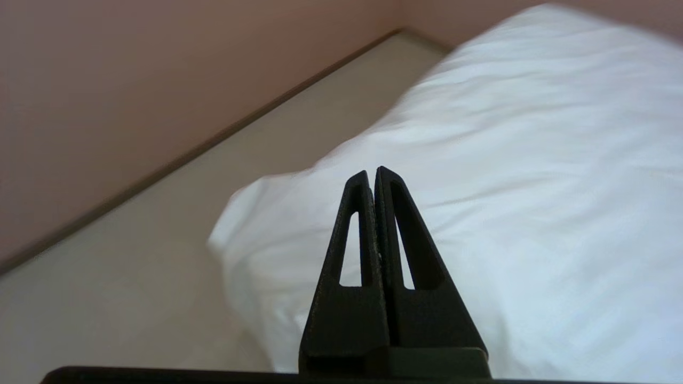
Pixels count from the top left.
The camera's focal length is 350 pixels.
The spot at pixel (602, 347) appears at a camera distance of 40.4 cm.
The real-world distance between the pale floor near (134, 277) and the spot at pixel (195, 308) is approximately 19.6 cm.
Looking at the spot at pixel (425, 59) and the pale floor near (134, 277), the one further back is the spot at pixel (425, 59).
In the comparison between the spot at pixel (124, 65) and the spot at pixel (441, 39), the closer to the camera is the spot at pixel (124, 65).
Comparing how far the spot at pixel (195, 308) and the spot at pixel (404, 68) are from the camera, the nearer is the spot at pixel (195, 308).
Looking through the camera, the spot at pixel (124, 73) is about 88.6 cm away.
